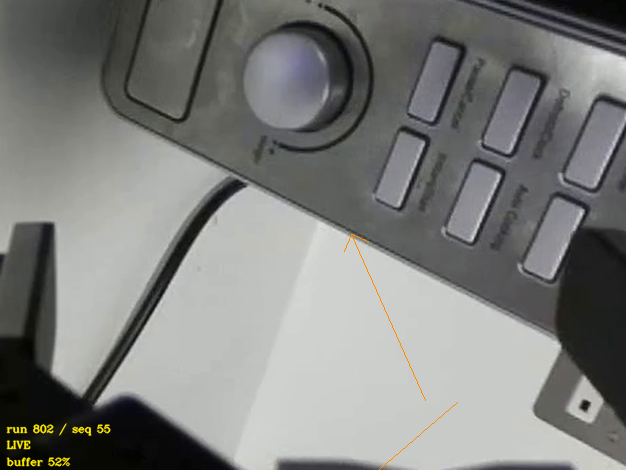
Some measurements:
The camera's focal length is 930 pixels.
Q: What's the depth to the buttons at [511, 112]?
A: 10.1 inches
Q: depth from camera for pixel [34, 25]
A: 11.4 inches
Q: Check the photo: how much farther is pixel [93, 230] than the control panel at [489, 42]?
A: 4.9 inches
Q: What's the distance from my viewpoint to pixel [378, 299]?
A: 24.9 inches
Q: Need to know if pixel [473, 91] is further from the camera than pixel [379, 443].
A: No
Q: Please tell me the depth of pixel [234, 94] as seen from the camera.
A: 11.5 inches
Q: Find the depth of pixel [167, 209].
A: 16.9 inches
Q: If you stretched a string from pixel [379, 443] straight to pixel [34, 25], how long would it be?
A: 17.5 inches
